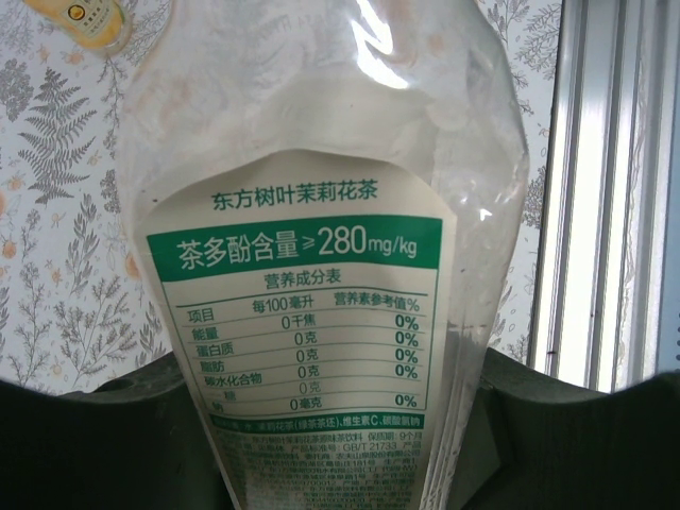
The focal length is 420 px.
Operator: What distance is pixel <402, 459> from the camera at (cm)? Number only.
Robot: 7.7
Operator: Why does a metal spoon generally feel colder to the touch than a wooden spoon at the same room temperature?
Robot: Metal conducts heat away from the skin faster than wood does.
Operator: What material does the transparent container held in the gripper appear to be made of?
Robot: Clear plastic
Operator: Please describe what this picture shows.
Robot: A dark gripper holds a clear bottle with a green and cream Chinese label above a surface with a botanical pattern, beside a metallic rail on the right.
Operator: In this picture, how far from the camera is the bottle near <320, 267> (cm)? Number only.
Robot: 5.9
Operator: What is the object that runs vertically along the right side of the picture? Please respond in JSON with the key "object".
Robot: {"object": "silvery metallic rail"}
